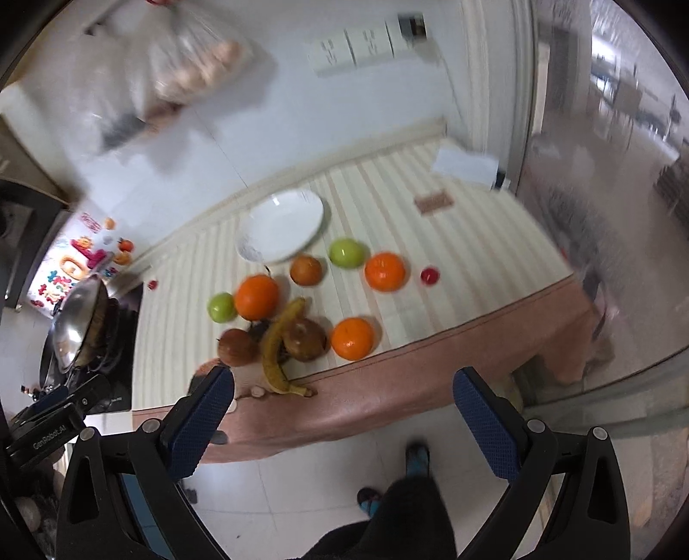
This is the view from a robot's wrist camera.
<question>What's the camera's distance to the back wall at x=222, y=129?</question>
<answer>I'd say 45.8cm.</answer>
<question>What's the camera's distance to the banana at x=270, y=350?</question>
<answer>I'd say 38.2cm.</answer>
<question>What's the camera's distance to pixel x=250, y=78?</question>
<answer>I'd say 37.9cm.</answer>
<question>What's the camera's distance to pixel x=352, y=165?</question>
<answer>I'd say 60.2cm.</answer>
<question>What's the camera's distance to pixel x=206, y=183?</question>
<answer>I'd say 55.9cm.</answer>
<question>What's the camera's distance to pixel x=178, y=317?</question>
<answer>I'd say 52.9cm.</answer>
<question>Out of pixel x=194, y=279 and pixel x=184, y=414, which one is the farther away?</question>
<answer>That would be pixel x=194, y=279.</answer>
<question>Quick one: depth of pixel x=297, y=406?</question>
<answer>Its depth is about 36.2cm.</answer>
